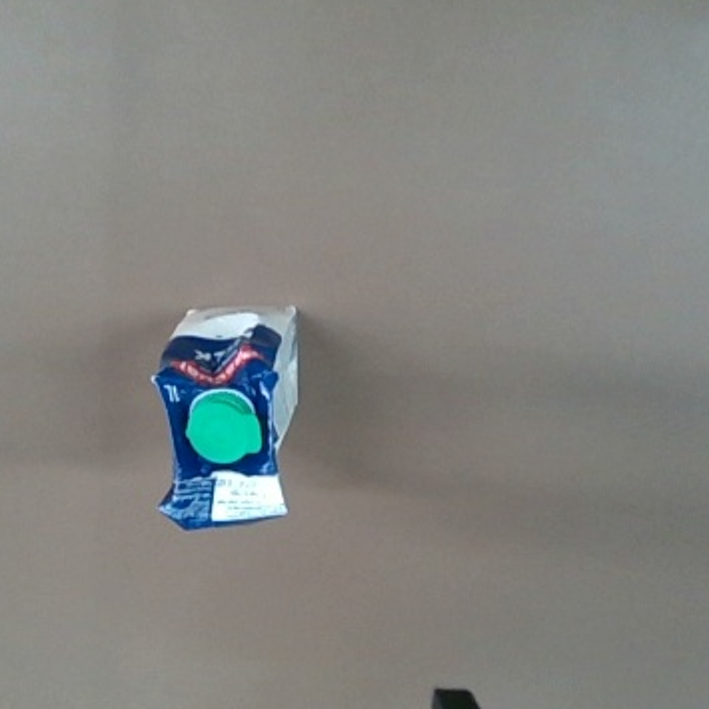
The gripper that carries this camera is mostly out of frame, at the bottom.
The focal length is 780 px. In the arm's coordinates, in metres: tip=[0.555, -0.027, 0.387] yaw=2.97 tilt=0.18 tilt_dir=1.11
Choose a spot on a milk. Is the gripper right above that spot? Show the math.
Milk: pixel (224, 444)
Spot straight below the gripper: (256, 436)
Gap right in the image ≈ -0.014 m
Gap up in the image ≈ -0.005 m
Image right, in the arm's axes = (cos(yaw), sin(yaw)) = (cos(2.97), sin(2.97)) = (-0.985, 0.171)
Image up, in the arm's axes = (-sin(yaw), cos(yaw)) = (-0.171, -0.985)
Move = gap right · image right + gap up · image up = -0.014 · (-0.985, 0.171) + (-0.005) · (-0.171, -0.985) = (0.015, 0.003) m
Goal = tip + move = (0.555, -0.027) + (0.015, 0.003) = (0.570, -0.024) m
Length of the move = √(0.015² + 0.003²) = 0.015 m
Lined up (within 0.02 m)? 0.015 < 0.02, so yes
